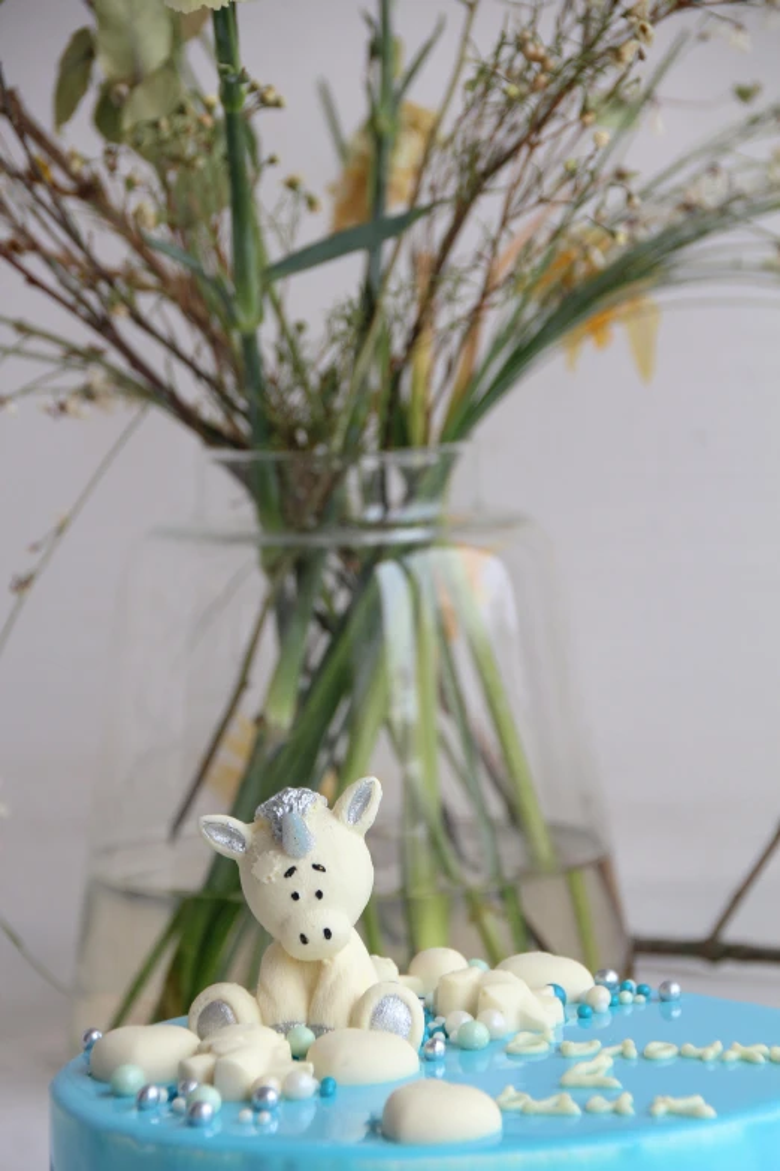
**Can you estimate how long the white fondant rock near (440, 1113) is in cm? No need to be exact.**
3

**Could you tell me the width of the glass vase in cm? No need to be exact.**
23

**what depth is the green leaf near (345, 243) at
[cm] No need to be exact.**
87

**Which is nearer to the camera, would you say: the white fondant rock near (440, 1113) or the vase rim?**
white fondant rock

